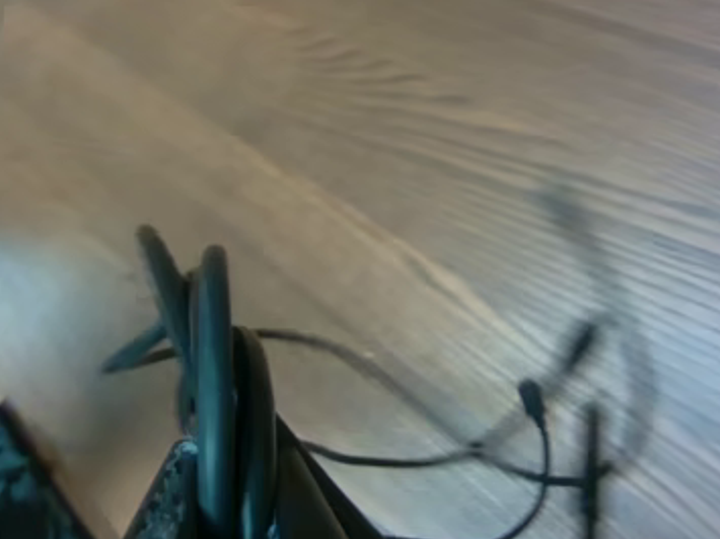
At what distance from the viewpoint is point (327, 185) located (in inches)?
21.65

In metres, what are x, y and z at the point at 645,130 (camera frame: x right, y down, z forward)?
(0.186, -0.093, 0.463)

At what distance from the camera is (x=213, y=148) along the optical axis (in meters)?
0.608

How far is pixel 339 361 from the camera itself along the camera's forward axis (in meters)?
0.512

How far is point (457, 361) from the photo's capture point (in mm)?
477

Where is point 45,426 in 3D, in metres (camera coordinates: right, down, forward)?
(-0.310, 0.156, 0.618)

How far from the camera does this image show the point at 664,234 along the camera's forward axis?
44.5 centimetres

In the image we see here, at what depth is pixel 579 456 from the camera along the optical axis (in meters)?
0.436

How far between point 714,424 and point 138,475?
0.430m

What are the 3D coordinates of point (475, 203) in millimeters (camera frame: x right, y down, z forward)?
(82, -49, 497)

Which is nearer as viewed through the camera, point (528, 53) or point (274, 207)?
point (528, 53)

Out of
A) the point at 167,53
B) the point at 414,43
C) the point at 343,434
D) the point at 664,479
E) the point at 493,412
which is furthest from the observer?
the point at 167,53

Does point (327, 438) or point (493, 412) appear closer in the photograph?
point (493, 412)

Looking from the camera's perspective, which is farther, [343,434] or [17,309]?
[17,309]

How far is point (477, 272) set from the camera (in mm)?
485

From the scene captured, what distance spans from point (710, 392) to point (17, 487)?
55.6 cm

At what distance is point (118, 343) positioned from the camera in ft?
1.983

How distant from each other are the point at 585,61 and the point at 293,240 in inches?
10.06

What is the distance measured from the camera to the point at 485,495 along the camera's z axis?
452 mm

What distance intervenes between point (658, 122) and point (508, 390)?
0.663 feet

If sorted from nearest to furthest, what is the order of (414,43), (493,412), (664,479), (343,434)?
(664,479) < (493,412) < (343,434) < (414,43)

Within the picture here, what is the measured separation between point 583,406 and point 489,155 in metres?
0.185

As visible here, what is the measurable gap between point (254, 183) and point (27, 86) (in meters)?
0.391
